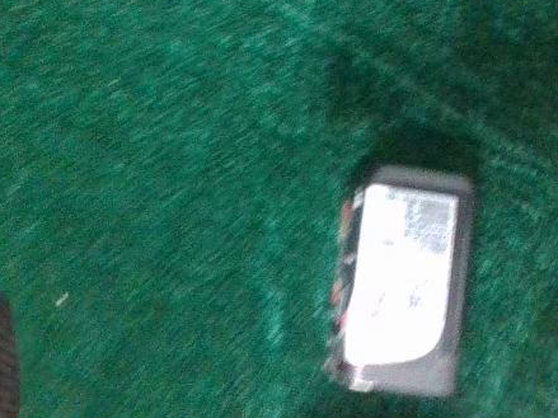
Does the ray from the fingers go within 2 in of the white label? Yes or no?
no
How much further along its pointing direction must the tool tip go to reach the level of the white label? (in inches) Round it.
approx. 5 in
